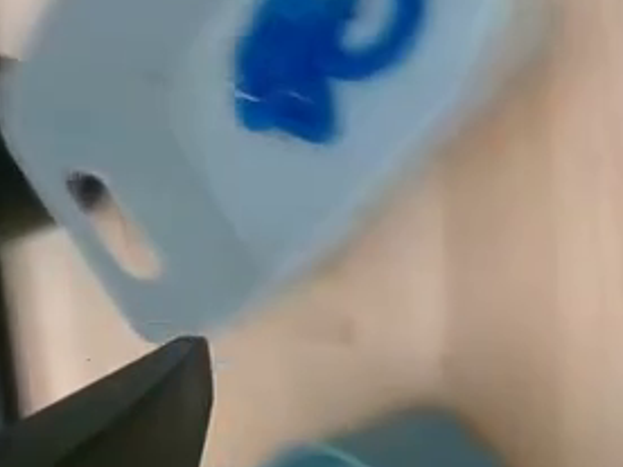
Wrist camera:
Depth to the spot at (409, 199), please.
0.305 meters
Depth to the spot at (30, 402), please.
0.498 meters
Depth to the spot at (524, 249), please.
0.280 meters
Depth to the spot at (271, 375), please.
0.369 meters
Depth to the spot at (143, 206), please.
0.331 meters
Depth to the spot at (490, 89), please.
0.275 meters
